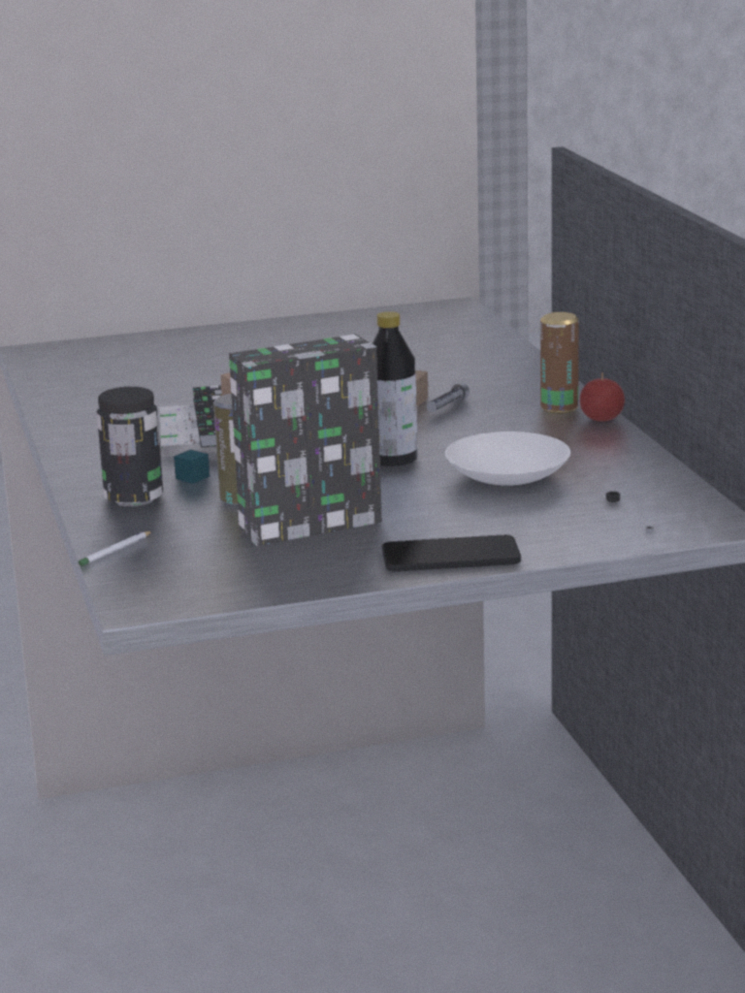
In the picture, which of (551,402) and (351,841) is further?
(351,841)

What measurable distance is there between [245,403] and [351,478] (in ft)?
0.550

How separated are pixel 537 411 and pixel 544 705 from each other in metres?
1.078

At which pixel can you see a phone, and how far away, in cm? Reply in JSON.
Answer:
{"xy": [450, 553], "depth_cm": 232.0}

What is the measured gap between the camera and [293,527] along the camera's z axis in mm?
2391

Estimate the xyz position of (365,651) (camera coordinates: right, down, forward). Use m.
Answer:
(-0.013, 0.275, 3.560)

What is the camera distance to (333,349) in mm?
2352

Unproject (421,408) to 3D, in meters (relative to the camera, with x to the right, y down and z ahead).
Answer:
(0.069, -0.124, 2.840)

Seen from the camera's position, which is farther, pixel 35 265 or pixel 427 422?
pixel 35 265

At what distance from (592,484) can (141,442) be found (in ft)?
1.867

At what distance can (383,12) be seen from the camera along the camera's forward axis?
3.180 m

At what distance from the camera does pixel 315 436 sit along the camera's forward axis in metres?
2.365

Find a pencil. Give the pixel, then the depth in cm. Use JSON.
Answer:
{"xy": [113, 548], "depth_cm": 237.3}

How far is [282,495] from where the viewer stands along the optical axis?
2372mm

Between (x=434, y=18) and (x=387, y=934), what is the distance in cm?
144.1

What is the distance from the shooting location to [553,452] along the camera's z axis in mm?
2597

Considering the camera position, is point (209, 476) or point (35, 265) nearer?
point (209, 476)

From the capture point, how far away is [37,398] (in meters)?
2.942

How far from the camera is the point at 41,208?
3139mm
